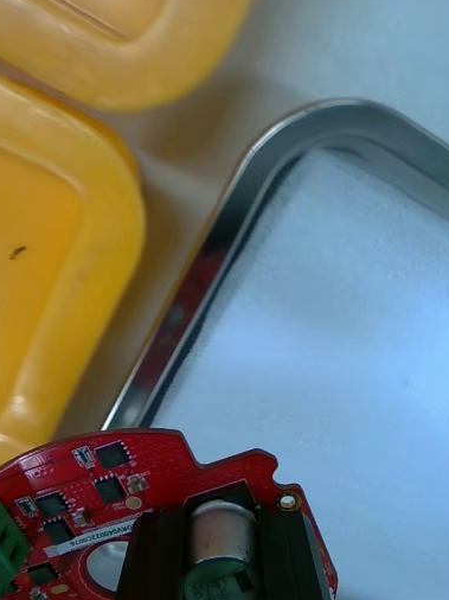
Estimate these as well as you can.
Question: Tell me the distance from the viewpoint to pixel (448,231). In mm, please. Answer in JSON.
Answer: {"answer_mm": 195}

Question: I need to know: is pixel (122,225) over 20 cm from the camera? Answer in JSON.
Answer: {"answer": false}

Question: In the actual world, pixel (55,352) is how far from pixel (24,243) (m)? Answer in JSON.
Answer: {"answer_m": 0.069}

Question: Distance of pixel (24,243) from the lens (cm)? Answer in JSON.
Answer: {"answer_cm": 18.1}

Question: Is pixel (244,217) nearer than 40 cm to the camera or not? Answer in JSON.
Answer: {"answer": true}

